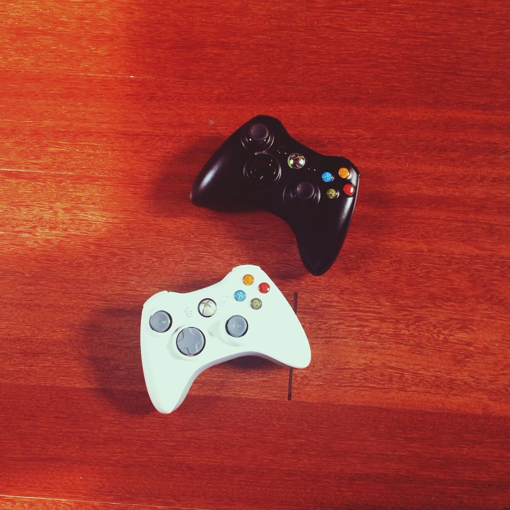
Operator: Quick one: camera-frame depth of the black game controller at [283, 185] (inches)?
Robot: roughly 26.7 in
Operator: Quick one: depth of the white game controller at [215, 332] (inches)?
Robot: roughly 26.1 in
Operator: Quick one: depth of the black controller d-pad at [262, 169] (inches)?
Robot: roughly 26.5 in
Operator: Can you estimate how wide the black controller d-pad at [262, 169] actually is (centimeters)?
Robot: roughly 3.3 cm
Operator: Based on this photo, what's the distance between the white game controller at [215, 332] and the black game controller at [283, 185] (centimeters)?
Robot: roughly 15.5 cm
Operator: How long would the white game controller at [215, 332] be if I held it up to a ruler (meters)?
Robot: roughly 0.149 m
